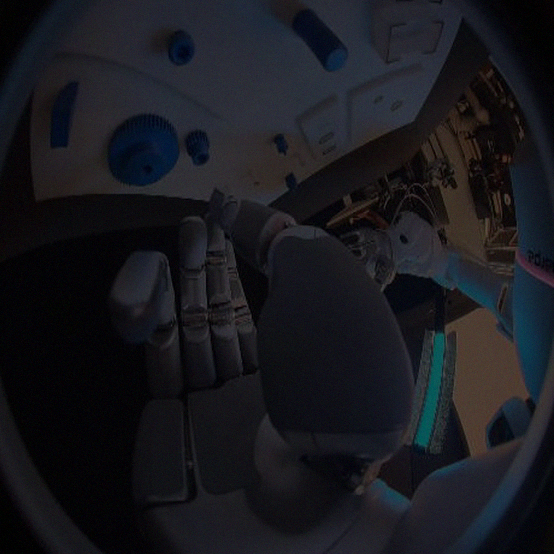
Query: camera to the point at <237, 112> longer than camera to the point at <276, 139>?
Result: No
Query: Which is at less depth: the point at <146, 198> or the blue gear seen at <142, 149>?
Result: blue gear seen at <142, 149>
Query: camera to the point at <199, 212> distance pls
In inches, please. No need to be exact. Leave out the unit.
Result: 10
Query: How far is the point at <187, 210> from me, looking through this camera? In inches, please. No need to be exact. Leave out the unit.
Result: 9
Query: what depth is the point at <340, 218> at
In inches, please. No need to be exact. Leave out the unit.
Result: 64
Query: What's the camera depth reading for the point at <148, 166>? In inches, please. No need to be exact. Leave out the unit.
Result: 4
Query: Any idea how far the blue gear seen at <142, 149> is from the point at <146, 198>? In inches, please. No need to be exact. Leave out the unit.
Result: 4
